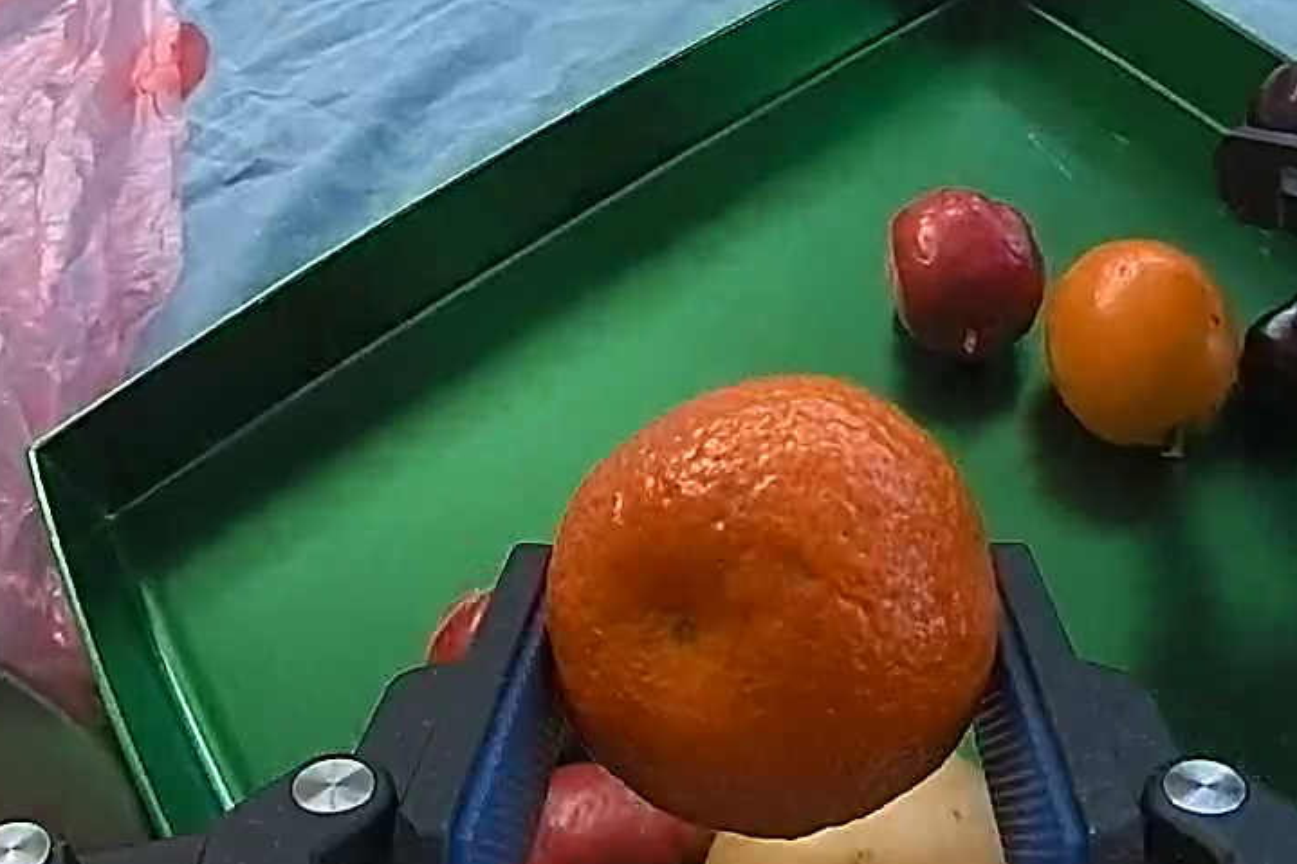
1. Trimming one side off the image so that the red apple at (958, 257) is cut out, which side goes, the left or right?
Right
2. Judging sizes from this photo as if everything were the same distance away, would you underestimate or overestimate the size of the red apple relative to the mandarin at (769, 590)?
Underestimate
